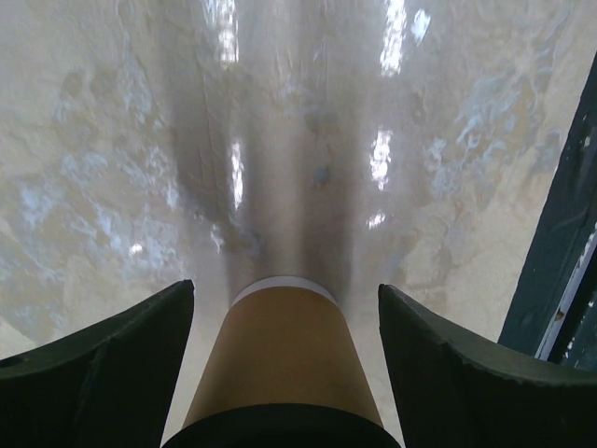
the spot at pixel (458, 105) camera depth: 15.0cm
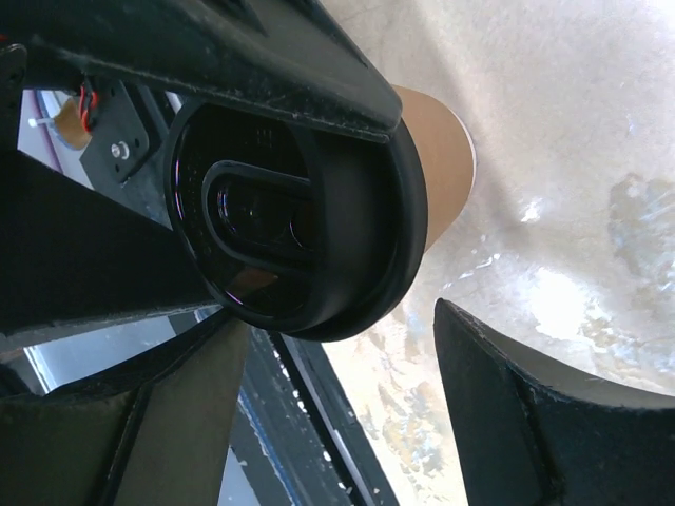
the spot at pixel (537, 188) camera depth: 16.6cm
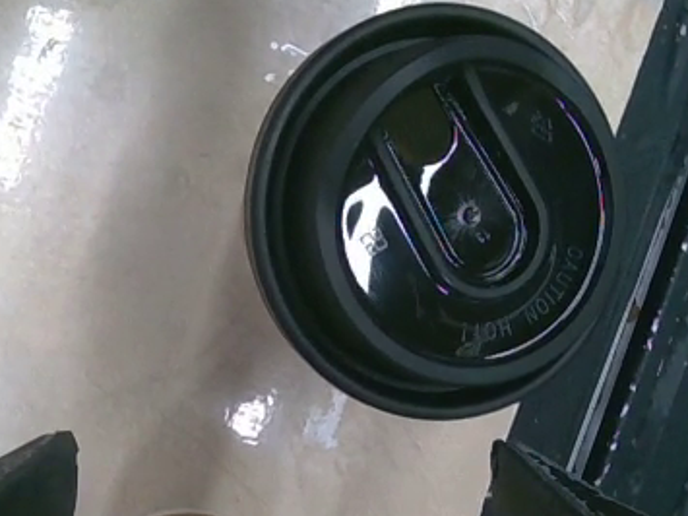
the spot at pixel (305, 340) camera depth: 15.7cm
